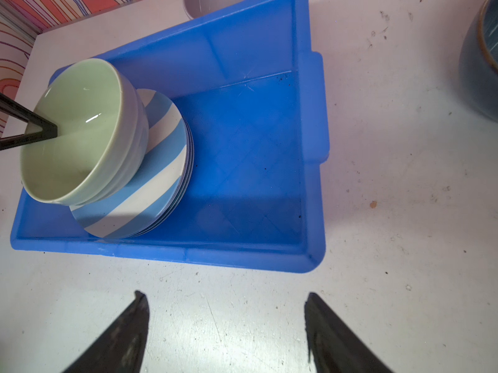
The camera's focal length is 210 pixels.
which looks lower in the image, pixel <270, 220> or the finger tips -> The finger tips
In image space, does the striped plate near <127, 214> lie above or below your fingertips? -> Above
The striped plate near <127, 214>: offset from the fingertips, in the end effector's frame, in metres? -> Left by 0.12 metres, down by 0.06 metres, forward by 0.16 metres
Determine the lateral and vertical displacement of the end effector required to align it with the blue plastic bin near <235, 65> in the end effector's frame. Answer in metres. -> Right by 0.02 metres, up by 0.10 metres
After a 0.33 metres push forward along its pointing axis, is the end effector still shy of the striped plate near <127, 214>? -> No
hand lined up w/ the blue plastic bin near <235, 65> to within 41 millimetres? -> No
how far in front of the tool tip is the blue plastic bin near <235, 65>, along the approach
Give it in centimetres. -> 25 centimetres
